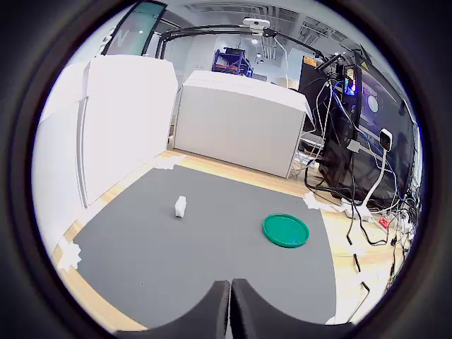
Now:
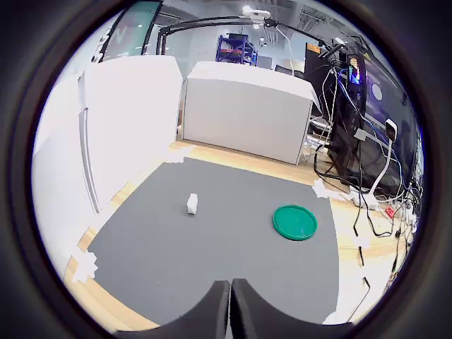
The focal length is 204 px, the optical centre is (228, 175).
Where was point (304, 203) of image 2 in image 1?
[295, 213]
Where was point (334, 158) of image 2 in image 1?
[325, 173]
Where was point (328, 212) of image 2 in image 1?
[320, 222]
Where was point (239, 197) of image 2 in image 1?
[229, 204]
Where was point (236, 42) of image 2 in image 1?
[233, 57]
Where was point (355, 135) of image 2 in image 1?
[348, 147]
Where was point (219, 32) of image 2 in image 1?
[217, 46]
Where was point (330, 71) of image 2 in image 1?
[326, 84]
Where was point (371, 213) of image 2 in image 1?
[365, 224]
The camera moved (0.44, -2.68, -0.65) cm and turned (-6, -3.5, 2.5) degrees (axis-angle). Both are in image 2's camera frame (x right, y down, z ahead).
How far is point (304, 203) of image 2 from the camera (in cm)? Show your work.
Same point in image 1: (295, 213)
Lens distortion: too large to triangulate
Estimated depth ~ 38.0 cm
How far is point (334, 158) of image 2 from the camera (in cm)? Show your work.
Same point in image 1: (325, 173)
Lens distortion: too large to triangulate
Estimated depth ~ 56.5 cm
